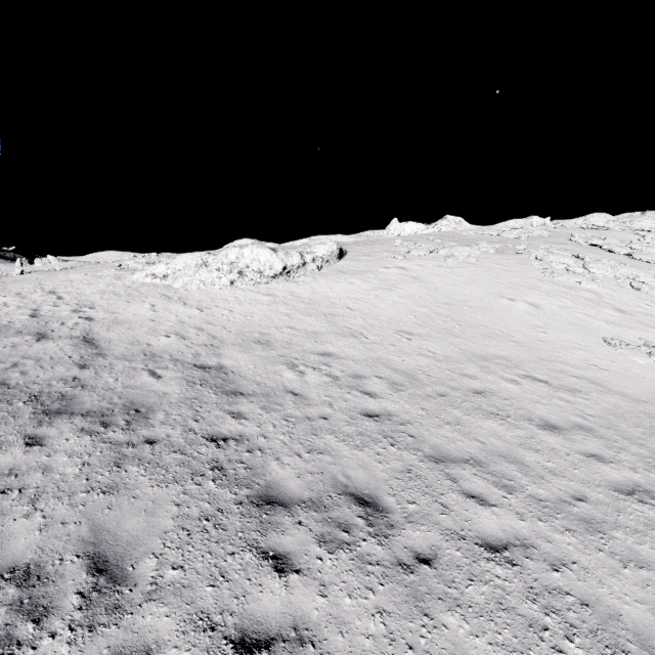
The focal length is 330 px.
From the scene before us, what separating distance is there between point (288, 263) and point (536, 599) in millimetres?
20071

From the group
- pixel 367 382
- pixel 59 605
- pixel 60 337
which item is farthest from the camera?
pixel 60 337

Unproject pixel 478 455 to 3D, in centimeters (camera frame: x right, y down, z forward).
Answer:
(367, 312, 796)

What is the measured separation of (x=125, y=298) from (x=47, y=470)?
51.3 feet

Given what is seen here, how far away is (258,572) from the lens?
4703 mm

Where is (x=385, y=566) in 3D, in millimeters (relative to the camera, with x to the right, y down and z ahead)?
(891, 3683, 5047)

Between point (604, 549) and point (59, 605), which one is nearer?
point (59, 605)

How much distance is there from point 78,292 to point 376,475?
2249 centimetres

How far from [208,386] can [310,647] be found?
7153 millimetres

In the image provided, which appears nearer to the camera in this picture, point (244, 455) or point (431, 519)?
point (431, 519)

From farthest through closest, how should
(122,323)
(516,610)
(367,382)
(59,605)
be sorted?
(122,323) > (367,382) > (516,610) > (59,605)

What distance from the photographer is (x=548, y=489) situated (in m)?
7.09

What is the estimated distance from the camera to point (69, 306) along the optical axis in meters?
17.8

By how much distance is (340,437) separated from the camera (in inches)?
318

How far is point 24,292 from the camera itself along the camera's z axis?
2088cm

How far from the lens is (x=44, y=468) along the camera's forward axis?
20.1 feet

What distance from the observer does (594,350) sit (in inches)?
565

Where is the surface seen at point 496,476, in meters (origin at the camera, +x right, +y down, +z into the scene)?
(3.79, 3.33, 7.32)

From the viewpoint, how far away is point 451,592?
4789 millimetres

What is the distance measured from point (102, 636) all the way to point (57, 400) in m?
6.59

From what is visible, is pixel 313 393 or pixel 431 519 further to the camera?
pixel 313 393

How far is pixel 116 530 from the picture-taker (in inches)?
199

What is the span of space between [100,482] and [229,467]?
2.24m
